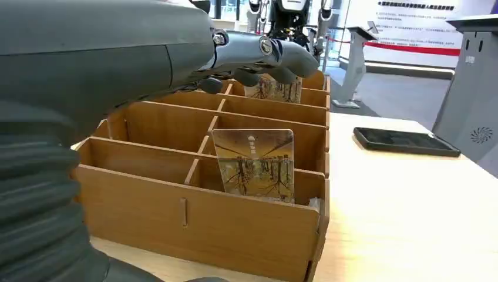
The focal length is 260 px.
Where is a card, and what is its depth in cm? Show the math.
Location: (255, 151)
Edges: (219, 165), (293, 165)
Span in pixels = 293 - 219 = 74 px
Real span: about 5.1 cm
Depth = focal length * real span / span in pixels = 260 * 5.1 / 74 = 17.9 cm
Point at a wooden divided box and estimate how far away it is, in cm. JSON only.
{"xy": [161, 210], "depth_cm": 18.5}
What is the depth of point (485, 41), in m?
1.092
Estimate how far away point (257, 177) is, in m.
0.178
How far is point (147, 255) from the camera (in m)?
0.202
